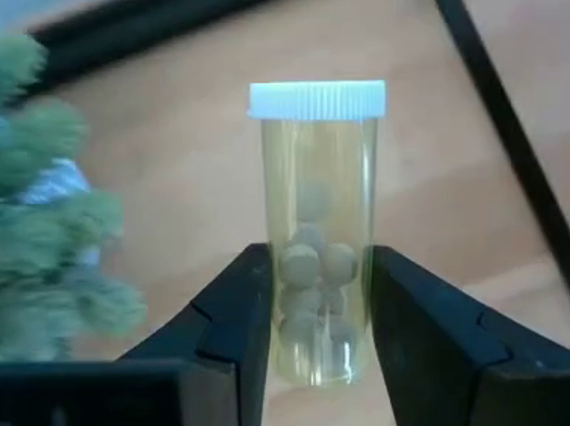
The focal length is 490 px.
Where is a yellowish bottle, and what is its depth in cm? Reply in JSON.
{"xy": [318, 115], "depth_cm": 9.2}
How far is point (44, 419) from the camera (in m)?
0.036
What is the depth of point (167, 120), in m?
0.205
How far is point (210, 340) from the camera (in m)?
0.066
